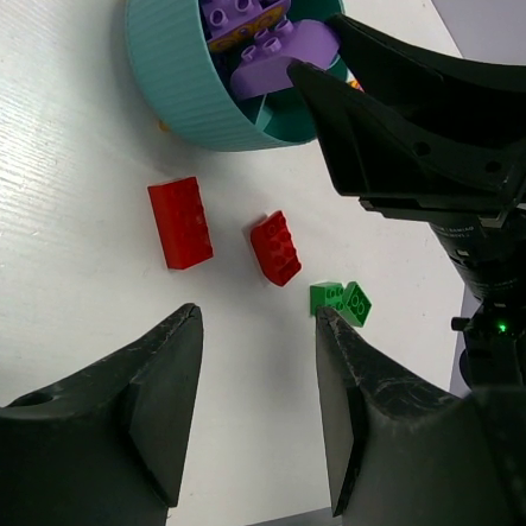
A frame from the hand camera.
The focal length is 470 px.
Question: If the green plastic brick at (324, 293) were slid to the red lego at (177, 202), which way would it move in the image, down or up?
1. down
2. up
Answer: 2. up

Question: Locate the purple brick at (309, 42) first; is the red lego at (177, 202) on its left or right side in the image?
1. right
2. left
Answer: 2. left

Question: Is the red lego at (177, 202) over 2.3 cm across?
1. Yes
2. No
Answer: 1. Yes

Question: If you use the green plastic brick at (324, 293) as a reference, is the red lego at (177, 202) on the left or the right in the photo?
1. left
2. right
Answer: 1. left

